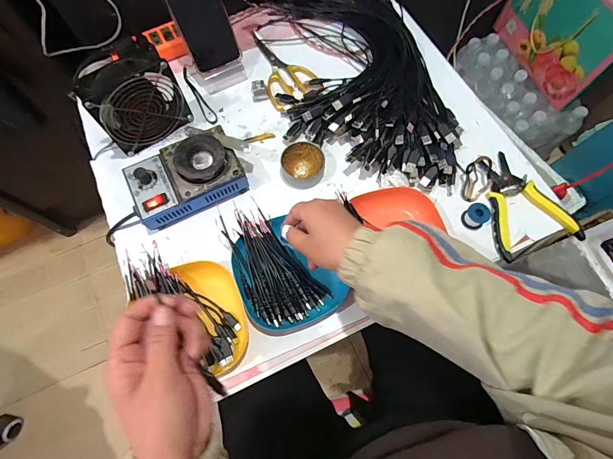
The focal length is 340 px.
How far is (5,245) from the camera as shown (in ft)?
3.335

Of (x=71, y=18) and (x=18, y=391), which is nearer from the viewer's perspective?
(x=71, y=18)

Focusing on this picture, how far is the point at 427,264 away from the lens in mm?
303

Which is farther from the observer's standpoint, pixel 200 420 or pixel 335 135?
pixel 335 135

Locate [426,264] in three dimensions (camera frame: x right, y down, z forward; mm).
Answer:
(106, 31, 302)

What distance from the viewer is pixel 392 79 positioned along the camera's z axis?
51.6cm

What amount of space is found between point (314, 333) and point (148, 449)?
232mm

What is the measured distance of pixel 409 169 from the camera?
47.3 cm

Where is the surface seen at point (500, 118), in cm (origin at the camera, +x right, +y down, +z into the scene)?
(52.9, -30.4, 92.8)

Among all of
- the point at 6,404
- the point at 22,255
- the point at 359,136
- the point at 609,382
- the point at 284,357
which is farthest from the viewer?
the point at 22,255

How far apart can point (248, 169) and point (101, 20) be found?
0.320 m

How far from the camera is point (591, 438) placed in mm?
219

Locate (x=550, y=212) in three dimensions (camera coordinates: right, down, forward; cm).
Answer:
(34.2, -2.3, 47.8)

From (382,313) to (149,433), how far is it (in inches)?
8.37

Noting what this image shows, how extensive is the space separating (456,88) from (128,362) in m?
0.588

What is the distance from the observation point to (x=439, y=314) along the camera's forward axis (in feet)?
0.948

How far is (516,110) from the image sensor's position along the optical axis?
35.13 inches

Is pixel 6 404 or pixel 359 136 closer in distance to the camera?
pixel 359 136

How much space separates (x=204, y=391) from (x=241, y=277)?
161 millimetres

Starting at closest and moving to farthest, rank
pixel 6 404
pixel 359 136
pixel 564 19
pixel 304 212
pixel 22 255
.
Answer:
pixel 304 212 → pixel 359 136 → pixel 564 19 → pixel 6 404 → pixel 22 255

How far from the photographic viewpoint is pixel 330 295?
1.436 ft

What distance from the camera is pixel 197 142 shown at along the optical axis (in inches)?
18.23

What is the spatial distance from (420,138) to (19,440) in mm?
1138
